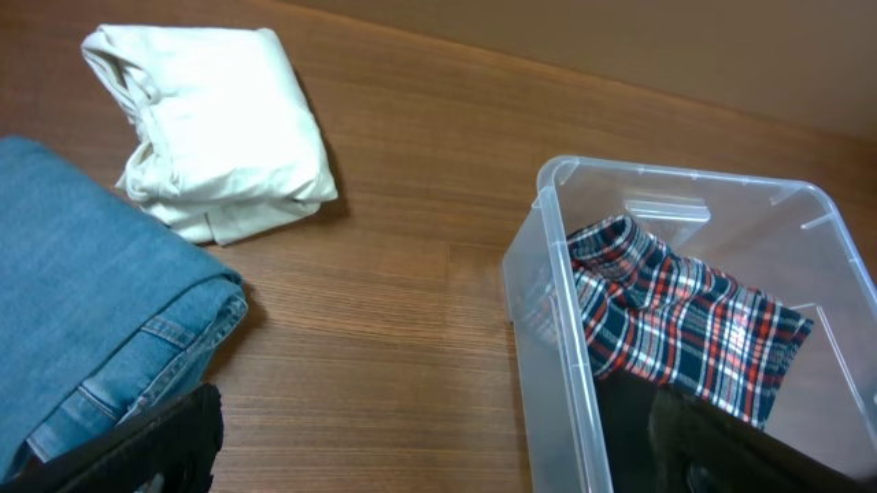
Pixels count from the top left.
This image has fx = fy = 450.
Among the plaid garment at (687, 329) and the white garment at (226, 173), the end effector's fingertips are closer to the white garment.
Compared with the fingertips, the container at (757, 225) sits off to the side by 0.303 m right.
